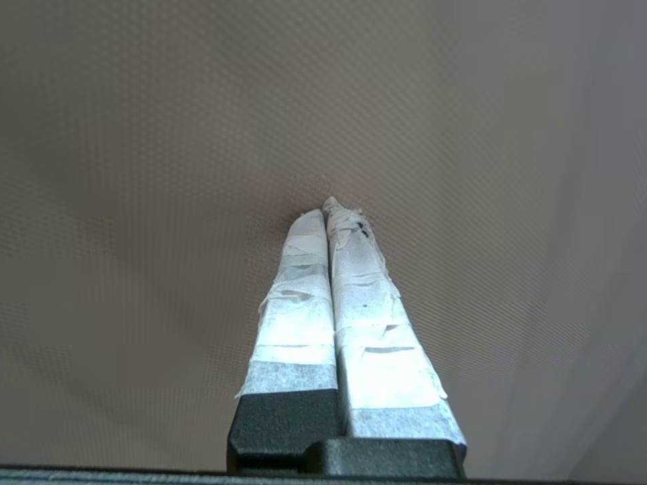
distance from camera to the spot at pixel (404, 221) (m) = 0.21
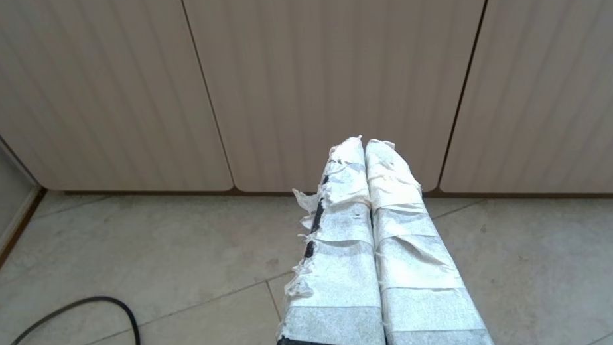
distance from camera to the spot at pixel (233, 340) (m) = 0.77
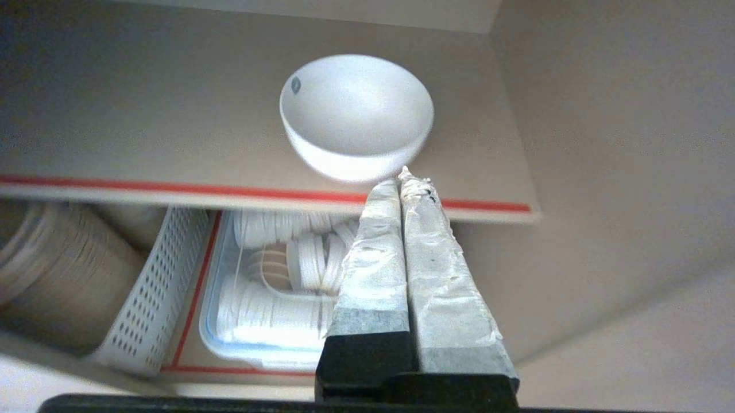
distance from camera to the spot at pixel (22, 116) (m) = 0.33
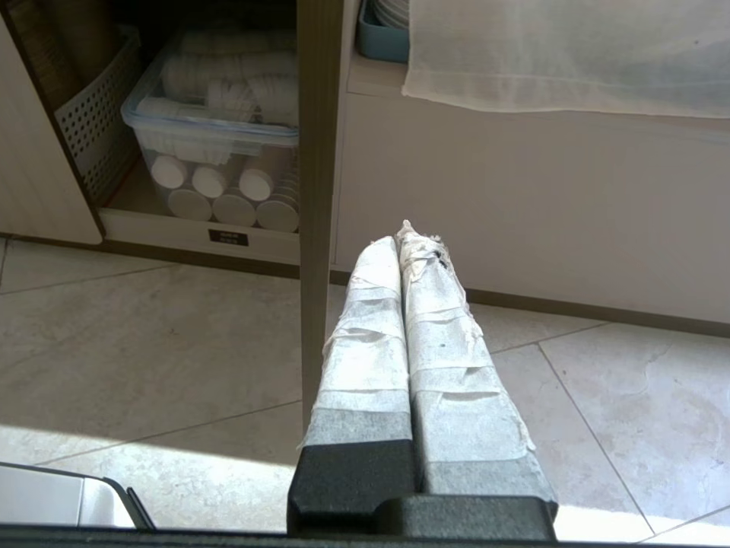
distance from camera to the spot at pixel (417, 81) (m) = 0.63
